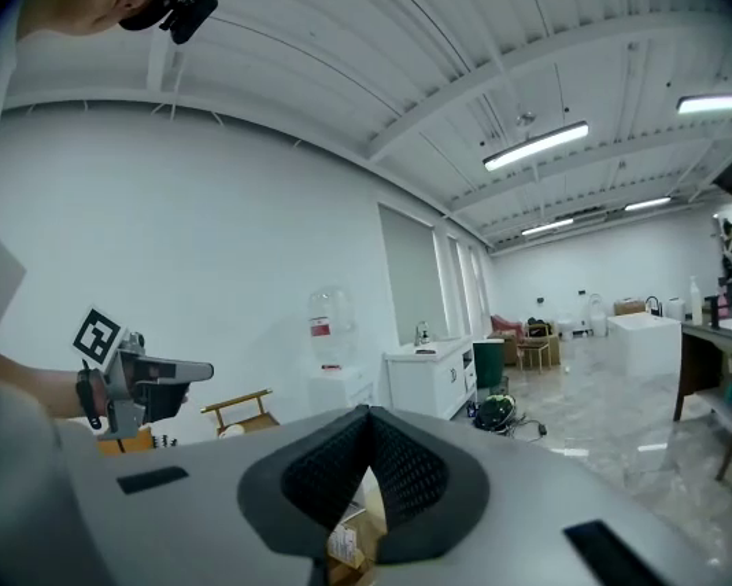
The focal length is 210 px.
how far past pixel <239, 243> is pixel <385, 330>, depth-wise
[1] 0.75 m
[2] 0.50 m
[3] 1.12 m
[1]
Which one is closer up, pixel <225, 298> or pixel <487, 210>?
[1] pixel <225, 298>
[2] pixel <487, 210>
[1]
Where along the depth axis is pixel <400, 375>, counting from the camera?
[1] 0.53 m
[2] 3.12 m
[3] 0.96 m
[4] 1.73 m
[4]
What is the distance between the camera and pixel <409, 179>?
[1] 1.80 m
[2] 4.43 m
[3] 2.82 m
[3]
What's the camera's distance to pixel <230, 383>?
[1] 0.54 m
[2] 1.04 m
[2]
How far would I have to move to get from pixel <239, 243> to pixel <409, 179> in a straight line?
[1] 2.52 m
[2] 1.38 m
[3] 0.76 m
[1]
